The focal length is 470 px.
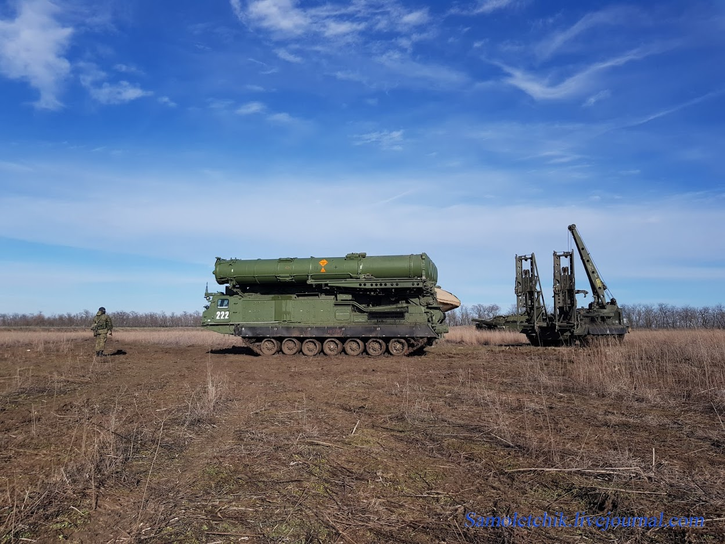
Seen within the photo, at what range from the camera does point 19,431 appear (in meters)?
5.91

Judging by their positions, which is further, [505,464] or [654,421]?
[654,421]

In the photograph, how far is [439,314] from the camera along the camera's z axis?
1777 centimetres

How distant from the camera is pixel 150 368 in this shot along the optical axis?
13.8 metres

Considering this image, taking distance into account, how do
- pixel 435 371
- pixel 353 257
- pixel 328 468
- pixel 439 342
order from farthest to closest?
pixel 439 342
pixel 353 257
pixel 435 371
pixel 328 468

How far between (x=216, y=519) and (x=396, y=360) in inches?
512

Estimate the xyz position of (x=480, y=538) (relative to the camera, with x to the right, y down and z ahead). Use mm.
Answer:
(754, 1696, 2965)

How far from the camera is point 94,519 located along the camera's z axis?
3.29 metres

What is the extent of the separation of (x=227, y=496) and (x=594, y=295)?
1984 cm

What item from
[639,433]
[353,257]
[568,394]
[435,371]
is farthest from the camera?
[353,257]

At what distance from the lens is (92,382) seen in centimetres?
1066

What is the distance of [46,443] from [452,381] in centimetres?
758

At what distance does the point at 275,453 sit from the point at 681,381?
28.2ft

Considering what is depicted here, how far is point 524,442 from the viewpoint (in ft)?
16.4

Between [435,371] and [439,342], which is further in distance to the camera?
[439,342]

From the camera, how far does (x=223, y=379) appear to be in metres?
10.7

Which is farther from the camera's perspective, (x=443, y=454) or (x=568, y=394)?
(x=568, y=394)

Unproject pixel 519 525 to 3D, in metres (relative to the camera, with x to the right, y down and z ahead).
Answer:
(1.05, 1.71, 3.13)

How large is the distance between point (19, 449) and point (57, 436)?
62cm

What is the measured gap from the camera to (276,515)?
3.34 metres

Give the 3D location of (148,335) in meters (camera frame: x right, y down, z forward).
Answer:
(-15.97, 4.73, 34.81)

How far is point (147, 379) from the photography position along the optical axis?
36.6 ft

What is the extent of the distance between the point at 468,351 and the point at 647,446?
542 inches
